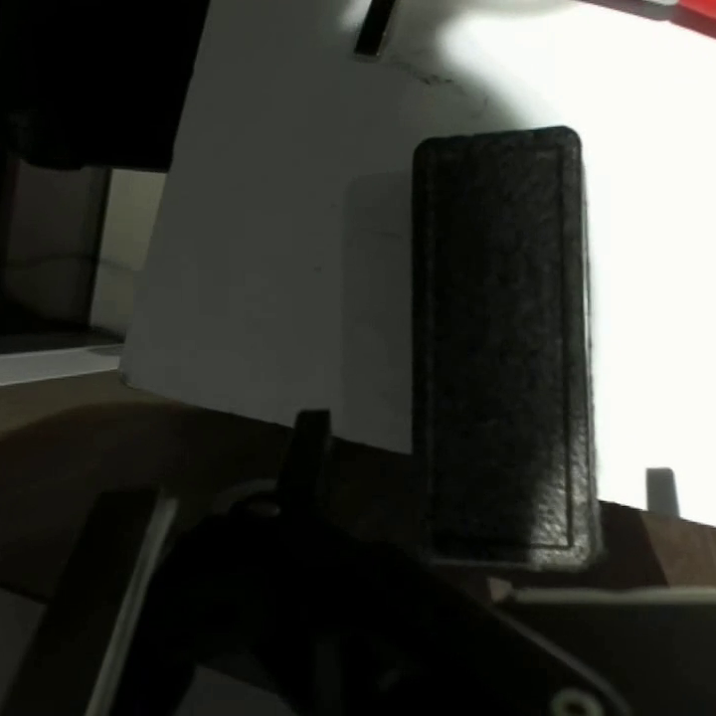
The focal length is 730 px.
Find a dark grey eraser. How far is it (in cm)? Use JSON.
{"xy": [503, 406], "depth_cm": 21.0}
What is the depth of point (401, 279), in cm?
25.3
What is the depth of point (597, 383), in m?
0.23
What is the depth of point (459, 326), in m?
0.22
